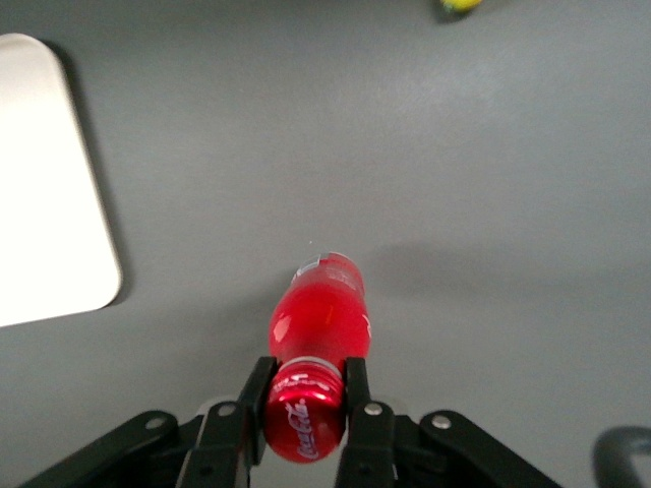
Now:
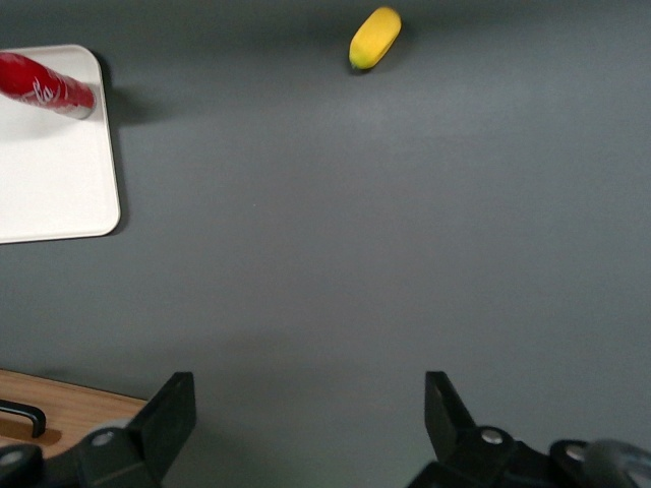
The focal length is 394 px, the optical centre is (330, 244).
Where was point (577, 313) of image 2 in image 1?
out of view
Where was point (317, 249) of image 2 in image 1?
[412, 294]
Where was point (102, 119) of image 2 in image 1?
[78, 138]
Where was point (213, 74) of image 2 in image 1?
[227, 51]
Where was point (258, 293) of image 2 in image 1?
hidden
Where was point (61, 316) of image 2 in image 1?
[63, 421]
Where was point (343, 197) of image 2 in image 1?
[444, 214]
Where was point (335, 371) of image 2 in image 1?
hidden
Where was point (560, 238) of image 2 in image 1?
out of view
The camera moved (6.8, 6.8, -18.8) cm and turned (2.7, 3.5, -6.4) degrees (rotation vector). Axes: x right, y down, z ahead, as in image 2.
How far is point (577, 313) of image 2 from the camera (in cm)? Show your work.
Match in image 1: out of view, so can't triangulate
Estimated depth ≈ 59.2 cm
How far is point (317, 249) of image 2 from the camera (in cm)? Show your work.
Match in image 1: (412, 294)
Lens distortion: small
Without the rotation = (412, 294) rotated by (-2.7, -3.5, 6.4) degrees = (381, 320)
Disparity in y = 320 − 249 = 71 px
Pixels from centre = 320 − 244 = 76 px
Depth = (focal length × move down − pixels from centre × move ahead) / disparity = (394 × 6.8 − 76 × (-18.8)) / 71 = (2679.2 − (-1428.8)) / 71 = 4108 / 71 = 57.9 cm
